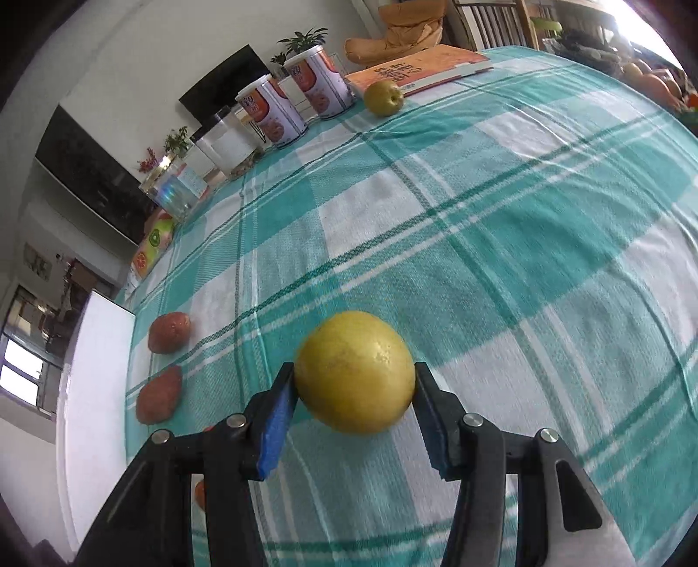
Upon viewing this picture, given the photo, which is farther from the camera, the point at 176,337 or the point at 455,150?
the point at 176,337

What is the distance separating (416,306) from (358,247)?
6.5cm

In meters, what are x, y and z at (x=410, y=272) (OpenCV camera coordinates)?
(0.035, -0.017, 0.160)

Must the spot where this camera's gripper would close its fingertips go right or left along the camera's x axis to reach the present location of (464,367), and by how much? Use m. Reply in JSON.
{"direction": "right", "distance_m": 0.053}

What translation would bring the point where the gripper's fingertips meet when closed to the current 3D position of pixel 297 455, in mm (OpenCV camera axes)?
(-34, 54, 6)

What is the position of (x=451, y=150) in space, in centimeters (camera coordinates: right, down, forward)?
(8.4, -12.9, 19.4)

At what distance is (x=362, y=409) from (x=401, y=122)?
11.56 inches

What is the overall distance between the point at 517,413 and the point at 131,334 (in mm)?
512

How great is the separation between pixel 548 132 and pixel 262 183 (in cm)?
33.9

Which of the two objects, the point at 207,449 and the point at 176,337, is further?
the point at 176,337

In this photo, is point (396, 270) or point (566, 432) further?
point (396, 270)

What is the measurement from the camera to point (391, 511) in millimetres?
100

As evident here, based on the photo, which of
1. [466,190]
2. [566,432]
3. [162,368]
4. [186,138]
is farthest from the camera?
[186,138]

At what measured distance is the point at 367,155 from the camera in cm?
24.4

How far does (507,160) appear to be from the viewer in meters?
0.163

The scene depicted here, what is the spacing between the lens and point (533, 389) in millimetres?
100

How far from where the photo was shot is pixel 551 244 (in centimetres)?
12.4

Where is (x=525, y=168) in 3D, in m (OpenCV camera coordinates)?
(0.130, -0.099, 0.153)

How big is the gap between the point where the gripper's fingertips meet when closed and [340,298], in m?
0.059

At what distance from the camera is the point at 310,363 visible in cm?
9.7

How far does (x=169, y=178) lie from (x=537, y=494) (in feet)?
1.743

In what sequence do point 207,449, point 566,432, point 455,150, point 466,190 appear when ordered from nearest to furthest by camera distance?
point 207,449 < point 566,432 < point 466,190 < point 455,150

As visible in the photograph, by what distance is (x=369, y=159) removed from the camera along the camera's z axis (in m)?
0.237

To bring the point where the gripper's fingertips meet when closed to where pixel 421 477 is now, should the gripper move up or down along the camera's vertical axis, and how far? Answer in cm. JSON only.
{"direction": "down", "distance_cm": 4.7}

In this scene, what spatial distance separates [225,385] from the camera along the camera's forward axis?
18.5 cm

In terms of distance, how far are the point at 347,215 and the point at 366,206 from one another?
0.055ft

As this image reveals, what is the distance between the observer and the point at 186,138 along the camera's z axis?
200.8 cm
